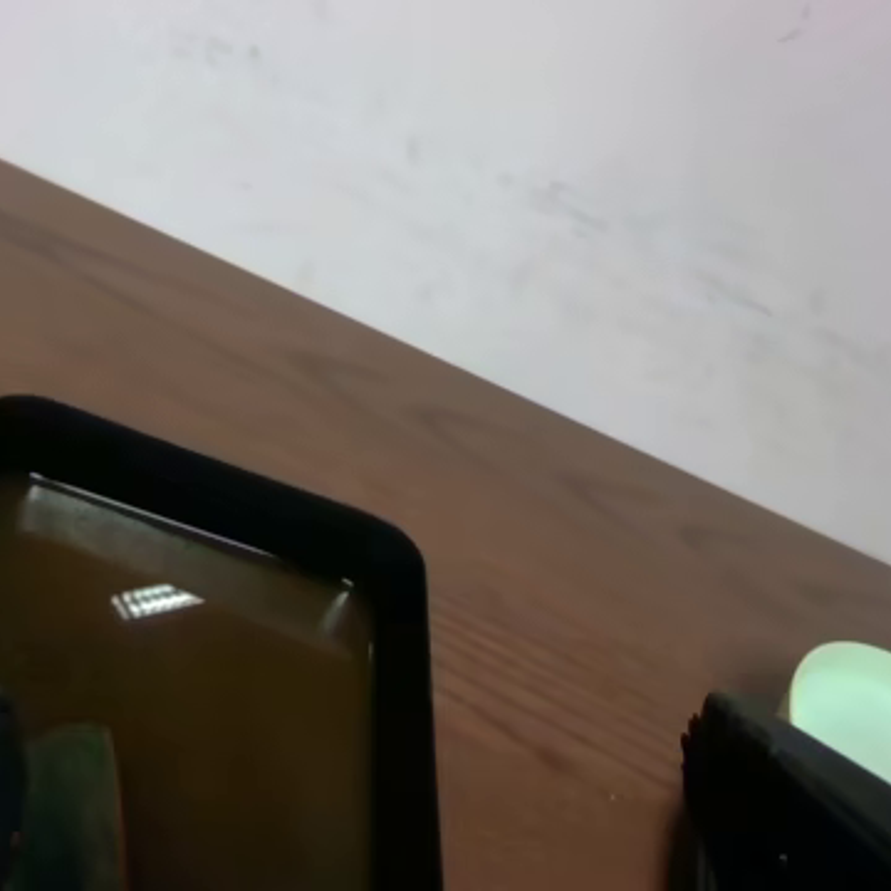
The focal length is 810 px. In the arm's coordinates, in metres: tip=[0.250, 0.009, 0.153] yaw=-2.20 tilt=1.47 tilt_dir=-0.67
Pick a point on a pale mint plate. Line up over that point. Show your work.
Pale mint plate: at (872, 704)
Spot straight below the gripper: below the picture
Error right in the picture ≈ 0.348 m
Error up in the picture ≈ 0.220 m
Picture right, in the arm's axes = (cos(yaw), sin(yaw)) = (cos(-2.20), sin(-2.20)) = (-0.589, -0.808)
Picture up, in the arm's axes = (-sin(yaw), cos(yaw)) = (0.808, -0.589)
Move = error right × picture right + error up × picture up = 0.348 × (-0.589, -0.808) + 0.220 × (0.808, -0.589) = (-0.027, -0.411) m
New position = tip + move = (0.250, 0.009) + (-0.027, -0.411) = (0.223, -0.402) m
Distance to move = √((-0.027)² + (-0.411)²) = 0.412 m
Lined up before the move (within 0.02 m)? 0.412 ≥ 0.02, so no
